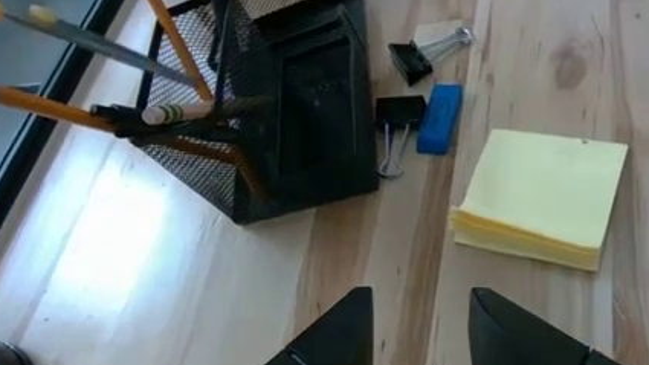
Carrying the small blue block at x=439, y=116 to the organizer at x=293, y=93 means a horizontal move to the left in the frame.
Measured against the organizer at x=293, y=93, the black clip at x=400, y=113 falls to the right in the image.
